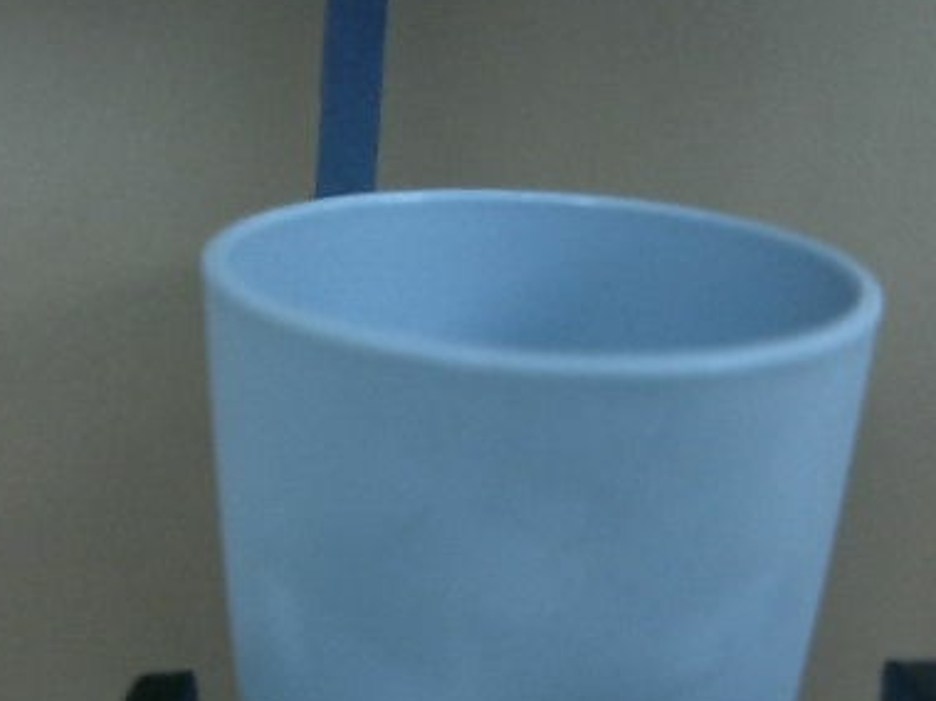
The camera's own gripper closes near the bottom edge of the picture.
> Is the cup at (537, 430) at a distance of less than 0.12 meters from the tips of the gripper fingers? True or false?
True
